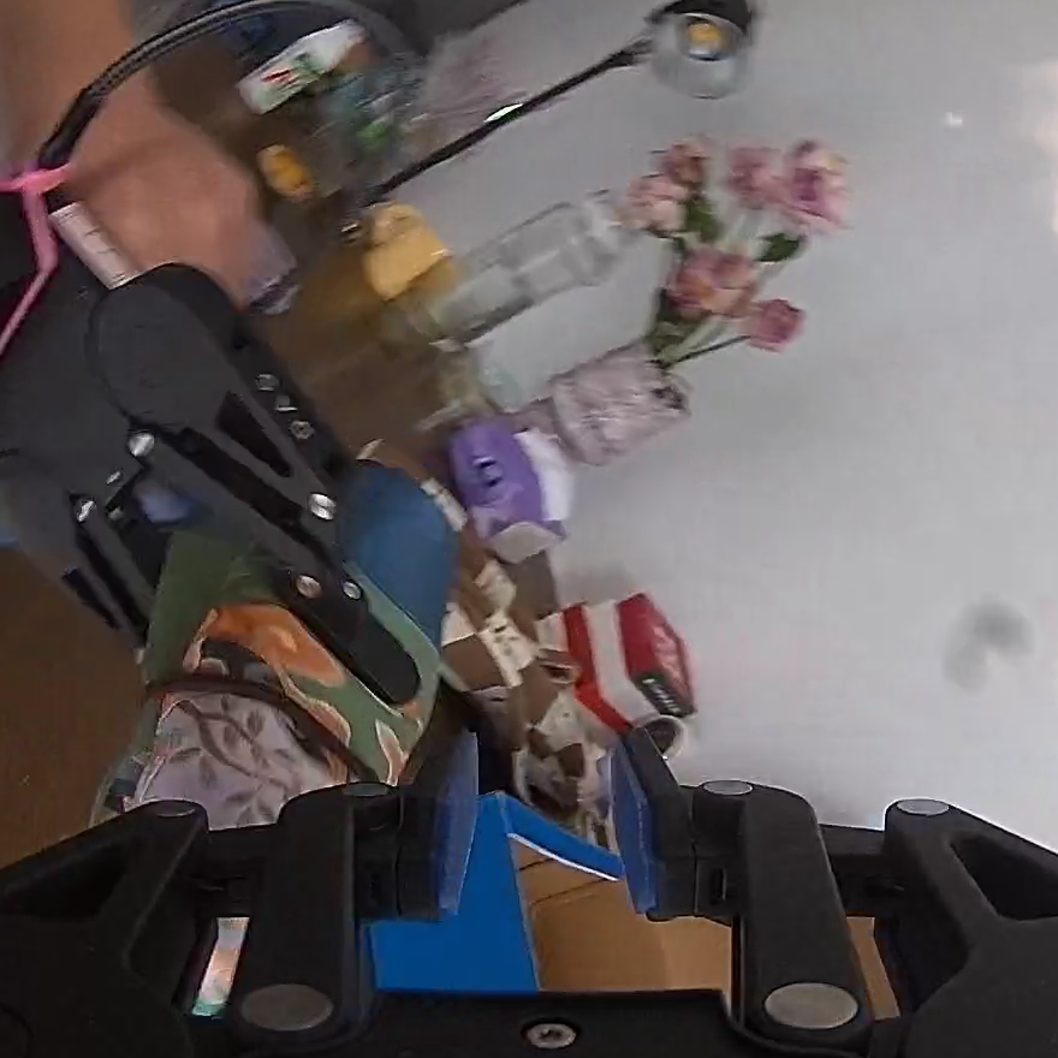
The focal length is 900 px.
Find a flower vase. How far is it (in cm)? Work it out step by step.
Pixel: (614, 400)
Edge pixels: (578, 366), (628, 449)
Span in the image = √((628 - 578)² + (449 - 366)²) = 97 px
Actual span ≈ 12.2 cm
Distance = focal length × actual span / span in the image = 900 × 12.2 / 97 = 113.2 cm
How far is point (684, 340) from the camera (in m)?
1.067
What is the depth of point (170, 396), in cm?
19.0
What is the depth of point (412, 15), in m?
2.706
